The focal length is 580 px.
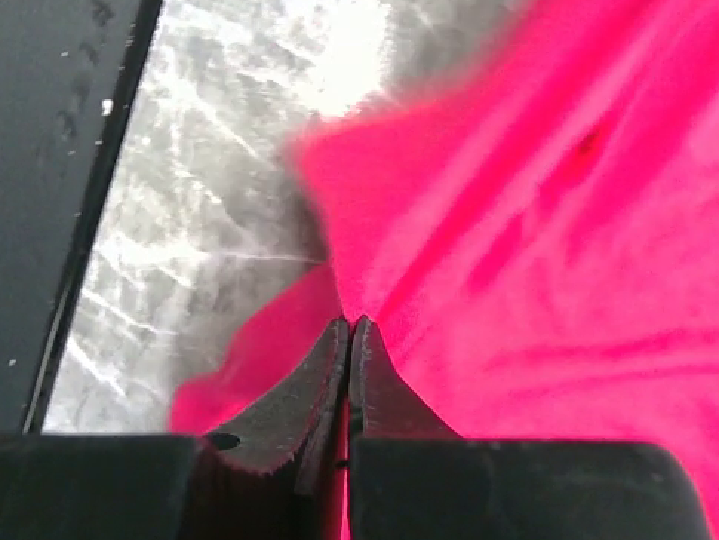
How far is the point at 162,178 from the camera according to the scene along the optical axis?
230mm

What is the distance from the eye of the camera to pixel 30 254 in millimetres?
221

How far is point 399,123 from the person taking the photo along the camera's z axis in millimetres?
246

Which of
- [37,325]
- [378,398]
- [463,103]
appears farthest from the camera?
[463,103]

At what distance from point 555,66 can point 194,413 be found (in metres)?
0.216

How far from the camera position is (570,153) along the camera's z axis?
270mm

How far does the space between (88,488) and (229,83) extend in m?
0.217

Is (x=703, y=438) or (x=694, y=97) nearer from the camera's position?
(x=694, y=97)

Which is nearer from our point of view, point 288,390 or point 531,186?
point 288,390

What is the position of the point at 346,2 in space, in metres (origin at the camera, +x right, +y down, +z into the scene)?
(-0.005, -0.109, 0.235)

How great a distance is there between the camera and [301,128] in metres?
0.241

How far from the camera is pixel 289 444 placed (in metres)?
0.075

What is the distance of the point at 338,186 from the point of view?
0.790ft

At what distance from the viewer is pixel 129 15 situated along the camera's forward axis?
21.4cm

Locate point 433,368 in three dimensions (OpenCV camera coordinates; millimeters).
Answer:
(35, 46, 276)

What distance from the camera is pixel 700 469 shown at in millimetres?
339

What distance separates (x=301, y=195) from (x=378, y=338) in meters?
0.128

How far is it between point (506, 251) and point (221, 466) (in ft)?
0.813

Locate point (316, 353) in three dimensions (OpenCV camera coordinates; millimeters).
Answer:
(-9, 17, 119)

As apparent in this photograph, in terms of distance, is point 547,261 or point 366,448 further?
point 547,261

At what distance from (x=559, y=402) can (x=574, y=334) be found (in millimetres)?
38

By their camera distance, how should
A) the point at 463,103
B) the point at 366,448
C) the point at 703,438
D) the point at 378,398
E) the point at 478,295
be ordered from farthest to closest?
1. the point at 703,438
2. the point at 478,295
3. the point at 463,103
4. the point at 378,398
5. the point at 366,448

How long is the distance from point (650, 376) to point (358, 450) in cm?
32.4
